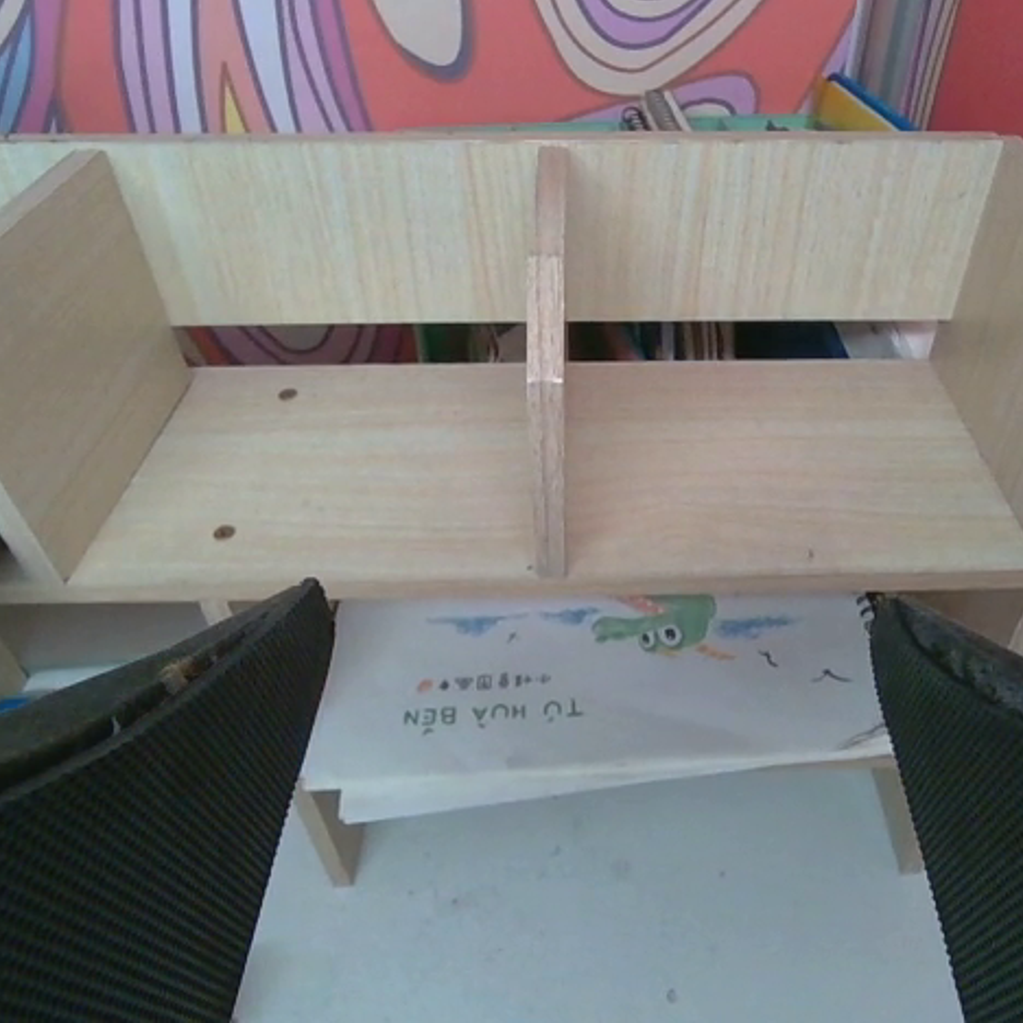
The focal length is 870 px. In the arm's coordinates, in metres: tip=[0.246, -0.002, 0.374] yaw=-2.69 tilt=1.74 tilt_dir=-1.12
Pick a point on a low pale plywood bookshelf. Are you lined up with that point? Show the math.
Low pale plywood bookshelf: pixel (949, 477)
Where the gripper would land if lowered vertically: (604, 926)
Offset right in the picture ≈ 0.144 m
Offset up in the picture ≈ 0.185 m
Picture right, in the arm's axes = (cos(yaw), sin(yaw)) = (cos(-2.69), sin(-2.69)) = (-0.900, -0.436)
Picture up, in the arm's axes = (-sin(yaw), cos(yaw)) = (0.436, -0.900)
Move = offset right × picture right + offset up × picture up = 0.144 × (-0.900, -0.436) + 0.185 × (0.436, -0.900) = (-0.049, -0.229) m
Goal = tip + move = (0.246, -0.002) + (-0.049, -0.229) = (0.197, -0.231) m
Length of the move = √((-0.049)² + (-0.229)²) = 0.234 m
Lined up (within 0.02 m)? 0.234 ≥ 0.02, so no
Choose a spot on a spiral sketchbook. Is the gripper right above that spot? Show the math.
Spiral sketchbook: pixel (492, 700)
Where the gripper would land if lowered vertically: (604, 926)
Offset right in the picture ≈ -0.055 m
Offset up in the picture ≈ 0.155 m
Picture right, in the arm's axes = (cos(yaw), sin(yaw)) = (cos(-2.69), sin(-2.69)) = (-0.900, -0.436)
Picture up, in the arm's axes = (-sin(yaw), cos(yaw)) = (0.436, -0.900)
Move = offset right × picture right + offset up × picture up = -0.055 × (-0.900, -0.436) + 0.155 × (0.436, -0.900) = (0.117, -0.116) m
Goal = tip + move = (0.246, -0.002) + (0.117, -0.116) = (0.363, -0.118) m
Length of the move = √(0.117² + (-0.116)²) = 0.165 m
Lined up (within 0.02 m)? 0.165 ≥ 0.02, so no
